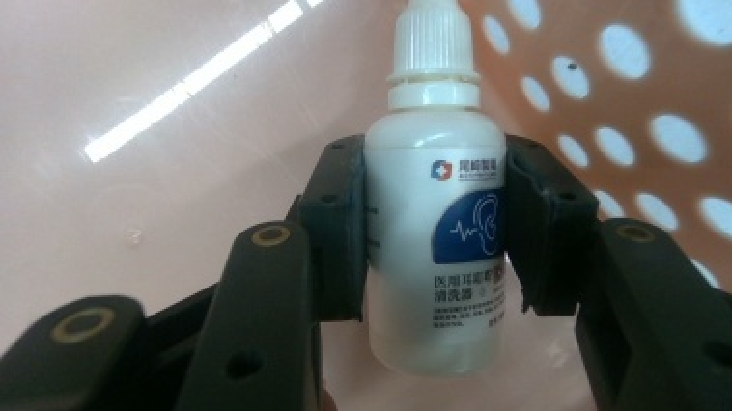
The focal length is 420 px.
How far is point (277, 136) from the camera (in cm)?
10.9
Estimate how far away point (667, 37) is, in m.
0.053
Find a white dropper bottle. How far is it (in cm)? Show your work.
Position in the image: (433, 143)
Edge pixels: (367, 170), (503, 170)
Size in pixels = 503 - 367 = 136 px
Physical size ≈ 2.6 cm
Distance from the camera = focal length * physical size / size in pixels = 420 * 2.6 / 136 = 8.0 cm
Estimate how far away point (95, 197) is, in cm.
10.7
